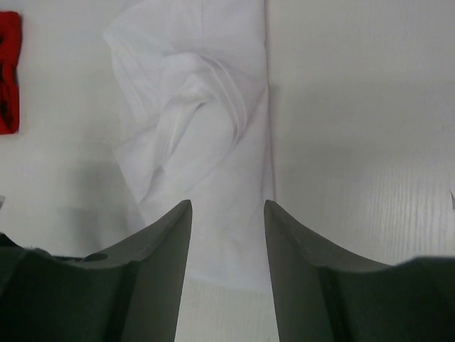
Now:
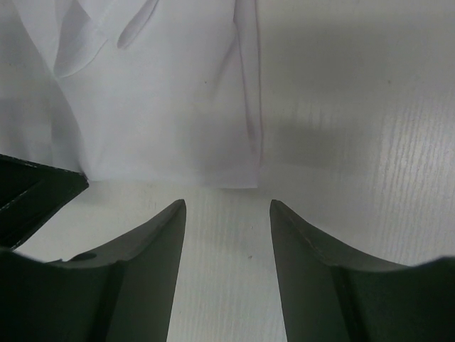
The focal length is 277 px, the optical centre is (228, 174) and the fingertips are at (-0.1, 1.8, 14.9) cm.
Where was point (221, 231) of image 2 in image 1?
[247, 320]
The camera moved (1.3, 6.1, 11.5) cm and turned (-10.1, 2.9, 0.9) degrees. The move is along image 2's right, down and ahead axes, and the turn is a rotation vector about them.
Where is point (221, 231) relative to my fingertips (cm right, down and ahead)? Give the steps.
Match in image 1: (247, 320)
Lens distortion: small
Corrected for the turn = (247, 320) rotated by (10.1, -2.9, -0.9) degrees = (234, 262)
Parallax in y = 262 - 231 = 31 px
Pixels from centre = 262 - 174 = 88 px
Depth = (focal length * move down - pixels from centre * move ahead) / parallax = (277 * 6.1 - 88 * 11.5) / 31 = (1689.7 - 1012) / 31 = 677.7 / 31 = 21.9 cm
Right of the camera = (x - centre x) * depth / focal length = (221 - 228) * 21.9 / 277 = -0.6 cm
Down from the camera = (y - centre y) * depth / focal length = (231 - 174) * 21.9 / 277 = 4.5 cm
Offset = (right, down, depth) - fingertips = (-0.6, 4.5, 21.9) - (-0.1, 1.8, 14.9) = (-0.5, 2.7, 7.0) cm
Would the fingertips close on that exact spot? no
